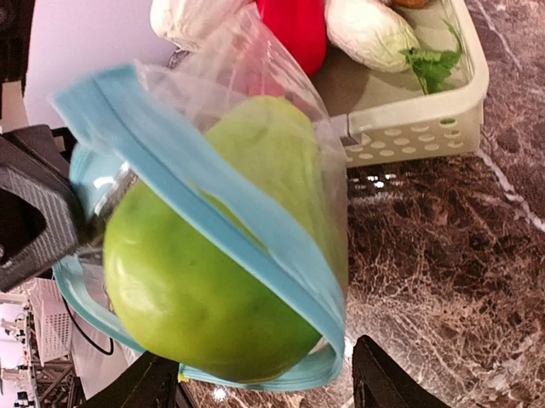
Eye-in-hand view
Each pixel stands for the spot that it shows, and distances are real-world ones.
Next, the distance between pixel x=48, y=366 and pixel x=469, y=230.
They're about 3.980 m apart.
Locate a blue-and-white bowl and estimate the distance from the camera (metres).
This image doesn't seem to have a blue-and-white bowl in it.
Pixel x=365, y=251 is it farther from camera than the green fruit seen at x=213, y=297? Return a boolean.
true
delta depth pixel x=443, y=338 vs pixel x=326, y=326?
About 0.075 m.
